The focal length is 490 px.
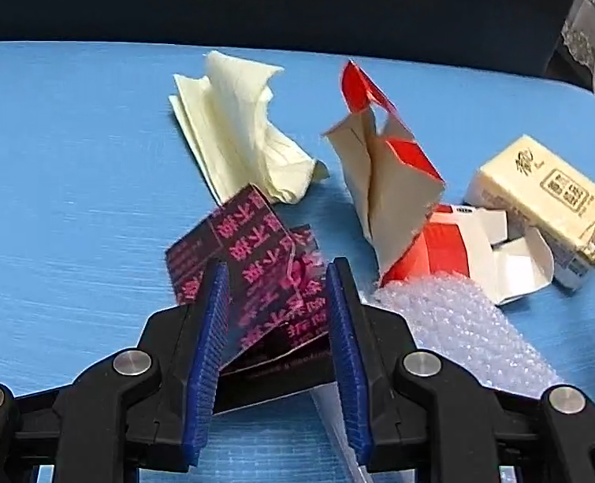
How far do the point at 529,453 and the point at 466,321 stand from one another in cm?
7.4

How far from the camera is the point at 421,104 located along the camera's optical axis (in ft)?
0.89

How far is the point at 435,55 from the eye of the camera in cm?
29.6

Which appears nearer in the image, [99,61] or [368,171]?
[368,171]

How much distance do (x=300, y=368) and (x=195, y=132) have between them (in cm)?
12.4

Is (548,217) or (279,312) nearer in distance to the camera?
(279,312)

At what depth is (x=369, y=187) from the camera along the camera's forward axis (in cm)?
16.7

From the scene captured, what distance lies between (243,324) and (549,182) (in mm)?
155

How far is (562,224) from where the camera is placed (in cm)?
18.8

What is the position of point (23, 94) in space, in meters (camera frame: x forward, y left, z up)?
(0.225, 0.150, 0.075)

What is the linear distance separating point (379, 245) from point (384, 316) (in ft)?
0.24

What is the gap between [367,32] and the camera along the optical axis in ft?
0.92

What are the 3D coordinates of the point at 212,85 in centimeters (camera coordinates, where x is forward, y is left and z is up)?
(21.0, 3.9, 7.0)

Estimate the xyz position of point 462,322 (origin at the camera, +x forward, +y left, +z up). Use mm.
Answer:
(145, -51, -27)

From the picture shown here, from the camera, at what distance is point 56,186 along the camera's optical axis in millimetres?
193

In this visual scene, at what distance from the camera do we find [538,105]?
11.59 inches

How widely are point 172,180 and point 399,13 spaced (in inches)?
6.90

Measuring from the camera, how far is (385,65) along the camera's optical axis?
11.40 inches

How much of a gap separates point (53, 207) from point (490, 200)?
0.19 meters

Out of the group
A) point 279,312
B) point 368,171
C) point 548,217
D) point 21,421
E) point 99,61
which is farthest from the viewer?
point 99,61

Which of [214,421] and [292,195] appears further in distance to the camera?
[292,195]

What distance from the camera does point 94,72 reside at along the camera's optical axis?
24.4cm

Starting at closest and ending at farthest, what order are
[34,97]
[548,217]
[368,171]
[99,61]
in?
[368,171] → [548,217] → [34,97] → [99,61]
